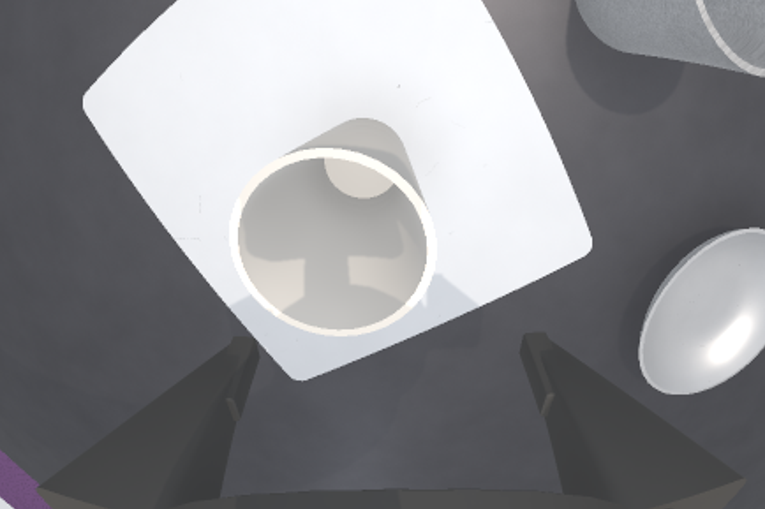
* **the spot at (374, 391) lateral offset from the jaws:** 0.008 m to the left
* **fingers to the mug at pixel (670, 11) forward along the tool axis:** 0.055 m
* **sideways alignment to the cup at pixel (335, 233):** 0.025 m to the left
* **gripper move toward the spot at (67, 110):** 0.215 m to the left, then 0.049 m up, then 0.162 m forward
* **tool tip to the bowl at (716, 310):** 0.303 m
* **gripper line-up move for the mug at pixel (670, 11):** 0.100 m to the right, then 0.096 m up
